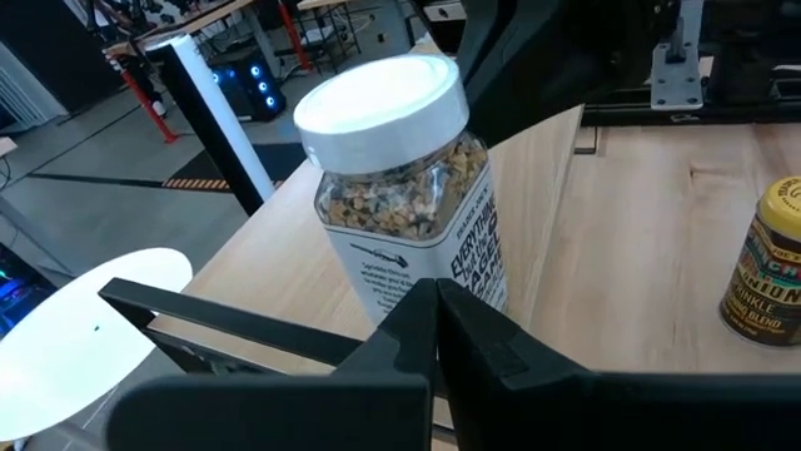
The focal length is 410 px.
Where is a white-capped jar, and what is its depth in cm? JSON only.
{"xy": [404, 201], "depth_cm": 11.0}
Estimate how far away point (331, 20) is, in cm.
386.7
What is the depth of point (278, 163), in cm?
264.3
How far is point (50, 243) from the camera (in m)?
2.225
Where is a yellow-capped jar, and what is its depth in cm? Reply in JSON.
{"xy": [760, 305], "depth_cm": 25.5}
